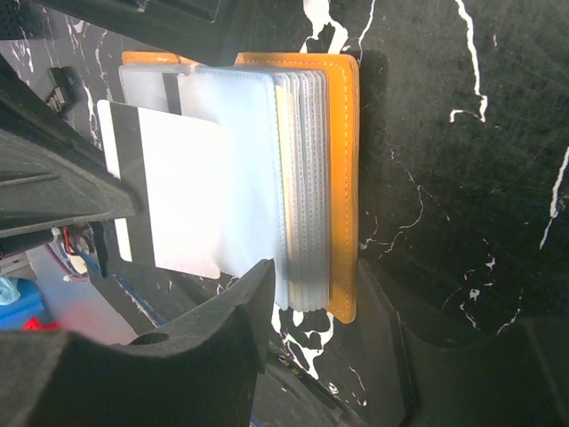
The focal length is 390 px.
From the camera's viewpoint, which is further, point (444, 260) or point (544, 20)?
point (444, 260)

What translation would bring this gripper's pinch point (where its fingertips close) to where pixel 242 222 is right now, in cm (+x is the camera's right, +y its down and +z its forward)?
(-3.0, -1.7, 1.5)

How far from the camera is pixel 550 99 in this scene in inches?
3.46

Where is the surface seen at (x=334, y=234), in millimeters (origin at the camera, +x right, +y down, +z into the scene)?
(19, 8, 145)

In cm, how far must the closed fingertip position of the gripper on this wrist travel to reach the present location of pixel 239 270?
4.6

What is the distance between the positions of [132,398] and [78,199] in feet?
0.53

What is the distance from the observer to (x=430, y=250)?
0.13m

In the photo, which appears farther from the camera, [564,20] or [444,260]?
[444,260]

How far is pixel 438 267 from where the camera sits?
12.7cm

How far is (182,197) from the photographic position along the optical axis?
0.594 ft

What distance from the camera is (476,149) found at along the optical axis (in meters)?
0.10

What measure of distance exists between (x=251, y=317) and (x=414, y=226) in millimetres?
65

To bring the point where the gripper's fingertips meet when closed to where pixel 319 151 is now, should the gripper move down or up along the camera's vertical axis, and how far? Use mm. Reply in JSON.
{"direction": "up", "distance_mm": 42}

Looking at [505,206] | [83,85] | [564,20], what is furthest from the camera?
[83,85]

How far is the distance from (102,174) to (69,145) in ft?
0.07

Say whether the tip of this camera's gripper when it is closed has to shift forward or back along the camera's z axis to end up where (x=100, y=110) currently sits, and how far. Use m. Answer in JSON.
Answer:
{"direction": "forward", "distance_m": 0.020}

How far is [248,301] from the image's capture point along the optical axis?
0.10 metres

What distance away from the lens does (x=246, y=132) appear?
14.1cm

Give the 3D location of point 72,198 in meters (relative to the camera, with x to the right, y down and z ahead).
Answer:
(-0.096, -0.007, 0.185)

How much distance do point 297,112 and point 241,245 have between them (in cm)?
6.9

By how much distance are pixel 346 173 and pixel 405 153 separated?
0.02m

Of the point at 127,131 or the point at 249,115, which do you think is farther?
the point at 127,131

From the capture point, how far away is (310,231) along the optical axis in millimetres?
143

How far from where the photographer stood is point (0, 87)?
0.18 m

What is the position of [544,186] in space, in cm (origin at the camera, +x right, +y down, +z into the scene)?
(6.9, -0.7, 9.5)

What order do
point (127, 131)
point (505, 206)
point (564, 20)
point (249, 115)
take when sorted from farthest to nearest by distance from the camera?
point (127, 131)
point (249, 115)
point (505, 206)
point (564, 20)

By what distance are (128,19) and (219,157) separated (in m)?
0.06
